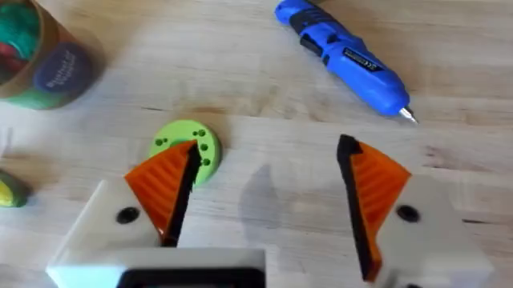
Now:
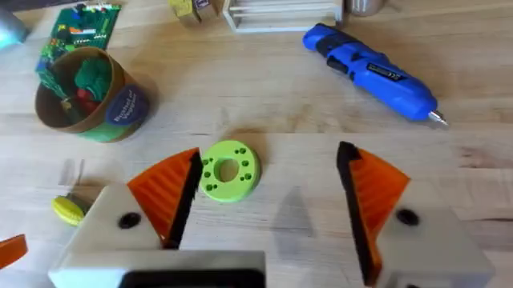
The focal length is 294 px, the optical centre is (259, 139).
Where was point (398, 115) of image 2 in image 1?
[369, 107]
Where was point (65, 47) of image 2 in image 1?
out of view
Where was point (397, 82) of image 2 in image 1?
[373, 72]
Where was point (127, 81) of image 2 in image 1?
[63, 37]
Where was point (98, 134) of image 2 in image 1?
[26, 101]
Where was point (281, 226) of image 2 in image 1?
[240, 216]
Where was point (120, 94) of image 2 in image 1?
[54, 53]
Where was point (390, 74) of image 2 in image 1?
[367, 63]
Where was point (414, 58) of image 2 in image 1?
[391, 47]
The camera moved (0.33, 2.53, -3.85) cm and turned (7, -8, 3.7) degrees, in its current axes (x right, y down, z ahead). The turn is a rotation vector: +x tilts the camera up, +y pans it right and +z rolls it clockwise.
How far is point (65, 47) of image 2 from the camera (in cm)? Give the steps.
In image 1: out of view, so can't triangulate
Depth by eye ≈ 61.9 cm
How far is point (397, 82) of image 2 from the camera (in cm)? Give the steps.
In image 1: (373, 72)
Lens distortion: small
Without the rotation = (373, 72) rotated by (-7, 8, -3.7) degrees = (416, 97)
Parallax in x = 416 − 397 = 19 px
Pixels from centre = 416 − 259 = 157 px
Depth = (focal length × move right − pixels from centre × move ahead) / parallax = (294 × 0.33 − 157 × (-3.85)) / 19 = (97.02 − (-604.45)) / 19 = 701.47 / 19 = 36.9 cm
